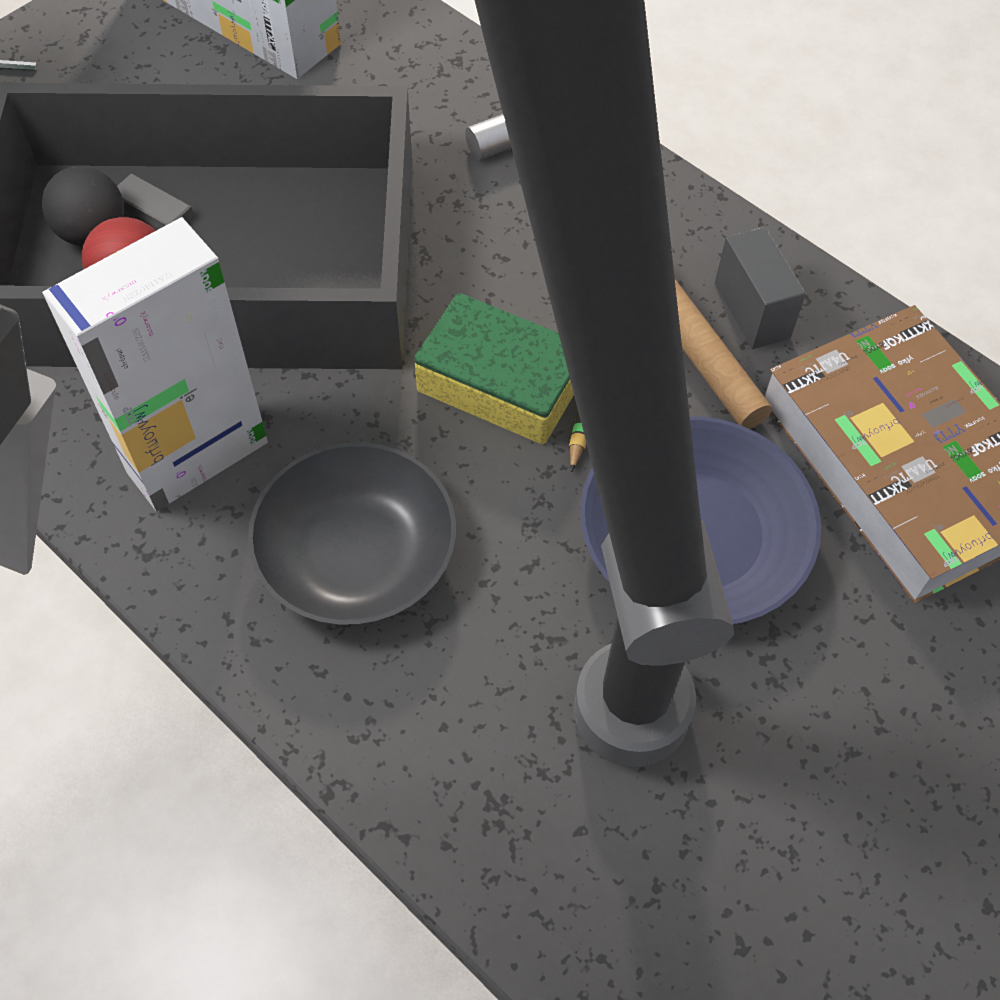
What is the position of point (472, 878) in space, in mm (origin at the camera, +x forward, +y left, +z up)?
(715, 16, -214)

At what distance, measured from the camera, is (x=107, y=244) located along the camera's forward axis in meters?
0.866

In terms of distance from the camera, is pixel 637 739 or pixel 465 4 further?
pixel 465 4

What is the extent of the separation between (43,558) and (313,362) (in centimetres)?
81.3

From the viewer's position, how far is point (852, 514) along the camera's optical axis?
83.3cm

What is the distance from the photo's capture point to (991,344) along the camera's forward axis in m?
1.736

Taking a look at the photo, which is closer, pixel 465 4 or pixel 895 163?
pixel 895 163

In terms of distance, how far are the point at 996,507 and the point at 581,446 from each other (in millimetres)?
267

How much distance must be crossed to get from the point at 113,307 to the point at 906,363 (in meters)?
0.513

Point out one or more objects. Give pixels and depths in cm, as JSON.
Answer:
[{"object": "ball", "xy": [80, 202], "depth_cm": 89.2}, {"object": "bowl", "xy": [352, 533], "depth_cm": 82.0}]

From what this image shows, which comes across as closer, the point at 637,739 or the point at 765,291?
the point at 637,739

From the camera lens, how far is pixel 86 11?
1.074 metres

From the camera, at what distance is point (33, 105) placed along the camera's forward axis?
92.9cm

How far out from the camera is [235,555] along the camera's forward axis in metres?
0.816

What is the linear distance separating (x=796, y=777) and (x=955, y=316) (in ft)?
3.898

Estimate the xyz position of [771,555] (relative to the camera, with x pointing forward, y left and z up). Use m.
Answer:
(0.811, -0.174, -0.036)

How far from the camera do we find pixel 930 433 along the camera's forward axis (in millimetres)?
827

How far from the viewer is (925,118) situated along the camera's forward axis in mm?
1953
